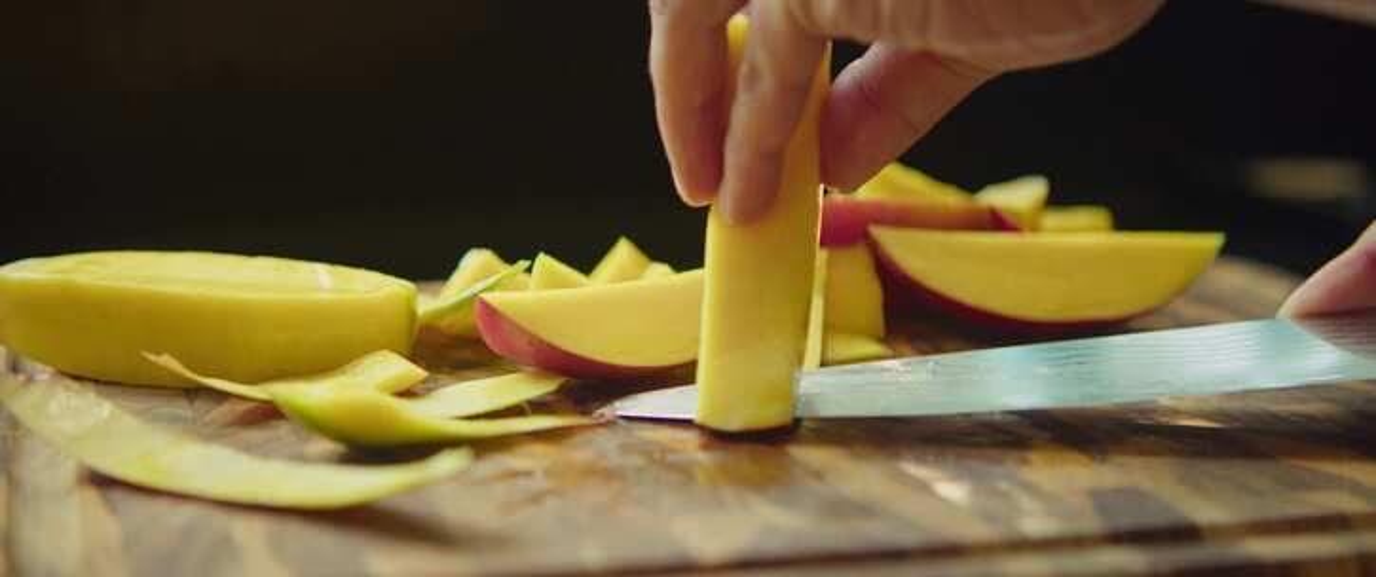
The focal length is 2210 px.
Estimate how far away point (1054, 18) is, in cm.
53.0
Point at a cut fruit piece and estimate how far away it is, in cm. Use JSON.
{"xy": [760, 281], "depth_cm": 57.5}
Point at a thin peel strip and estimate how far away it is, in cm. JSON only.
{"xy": [399, 420], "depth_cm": 54.6}
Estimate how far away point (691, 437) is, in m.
0.58
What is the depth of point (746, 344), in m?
0.58
